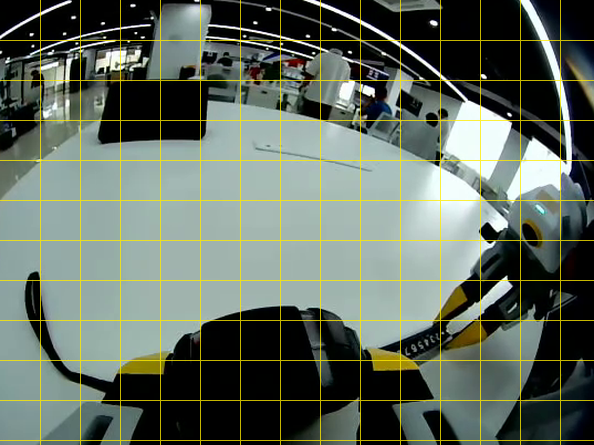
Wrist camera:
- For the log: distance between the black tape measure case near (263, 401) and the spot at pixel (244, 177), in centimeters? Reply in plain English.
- The Euclidean distance from the black tape measure case near (263, 401) to the spot at pixel (244, 177) measures 29.7cm.
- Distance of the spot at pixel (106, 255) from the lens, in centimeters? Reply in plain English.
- In this image, the depth of the spot at pixel (106, 255) is roughly 15.7cm.
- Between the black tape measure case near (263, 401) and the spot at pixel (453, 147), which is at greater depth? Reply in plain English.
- Of the two, the black tape measure case near (263, 401) and the spot at pixel (453, 147), the farther is the spot at pixel (453, 147).
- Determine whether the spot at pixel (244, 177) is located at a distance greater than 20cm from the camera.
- Yes.
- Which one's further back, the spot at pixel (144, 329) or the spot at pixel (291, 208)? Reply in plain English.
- Measured from the camera, the farther of the spot at pixel (144, 329) and the spot at pixel (291, 208) is the spot at pixel (291, 208).
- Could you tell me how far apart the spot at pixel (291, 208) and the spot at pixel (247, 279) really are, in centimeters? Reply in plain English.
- The spot at pixel (291, 208) and the spot at pixel (247, 279) are 12.4cm apart.
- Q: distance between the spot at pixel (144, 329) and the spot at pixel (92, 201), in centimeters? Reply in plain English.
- The real-world distance between the spot at pixel (144, 329) and the spot at pixel (92, 201) is approximately 18.9cm.
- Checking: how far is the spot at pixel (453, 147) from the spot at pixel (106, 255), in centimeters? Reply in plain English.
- Straight-line distance, the spot at pixel (453, 147) to the spot at pixel (106, 255): 630.4cm.
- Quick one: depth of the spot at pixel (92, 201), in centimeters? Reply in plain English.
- The camera is separated from the spot at pixel (92, 201) by 20.1cm.
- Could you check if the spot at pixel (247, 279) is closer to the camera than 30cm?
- Yes.
